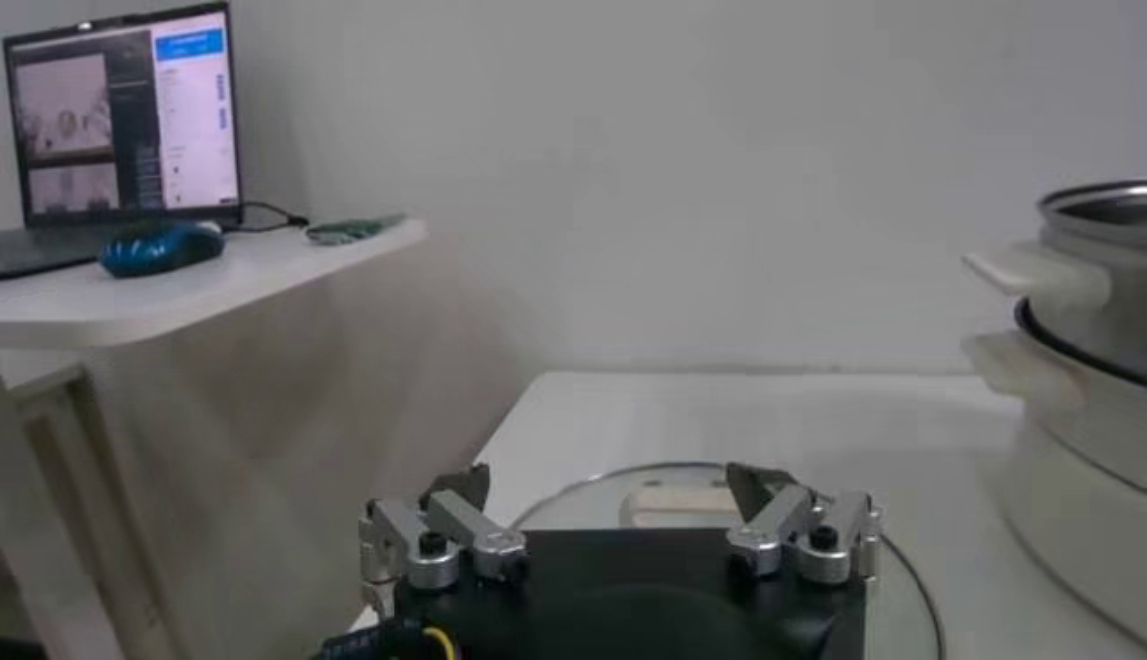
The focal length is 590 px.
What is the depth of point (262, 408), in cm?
90.6
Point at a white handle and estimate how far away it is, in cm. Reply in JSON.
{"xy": [1022, 373], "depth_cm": 33.5}
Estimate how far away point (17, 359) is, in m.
0.961
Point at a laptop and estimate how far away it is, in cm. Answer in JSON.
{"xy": [120, 83], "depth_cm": 72.5}
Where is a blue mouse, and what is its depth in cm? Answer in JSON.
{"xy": [156, 248], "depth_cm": 43.1}
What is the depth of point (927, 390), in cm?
61.4
